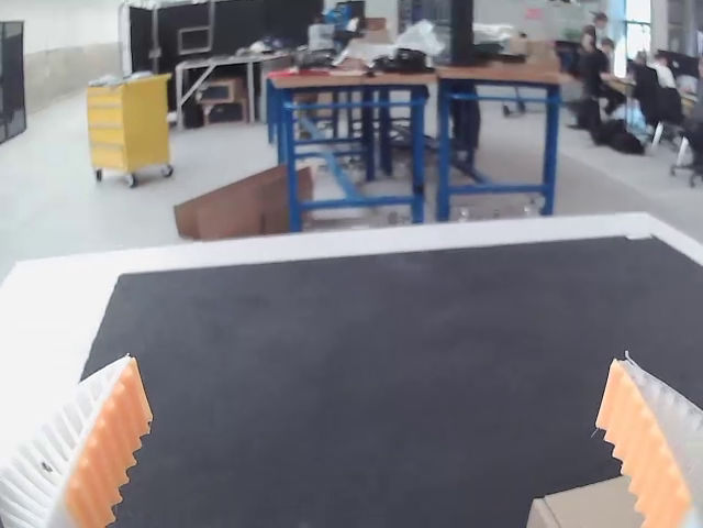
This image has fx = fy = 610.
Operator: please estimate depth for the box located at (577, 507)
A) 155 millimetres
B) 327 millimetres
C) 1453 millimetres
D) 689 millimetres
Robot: B
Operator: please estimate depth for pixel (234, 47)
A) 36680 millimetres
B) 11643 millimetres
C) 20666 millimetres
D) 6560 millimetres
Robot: D
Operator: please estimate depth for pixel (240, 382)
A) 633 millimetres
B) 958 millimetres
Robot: A
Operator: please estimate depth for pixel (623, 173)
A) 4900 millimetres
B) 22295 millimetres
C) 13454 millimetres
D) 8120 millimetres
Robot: A
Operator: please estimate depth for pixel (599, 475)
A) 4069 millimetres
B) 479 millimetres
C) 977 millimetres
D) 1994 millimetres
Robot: B
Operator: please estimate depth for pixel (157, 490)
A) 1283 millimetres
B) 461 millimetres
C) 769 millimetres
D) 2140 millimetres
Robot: B
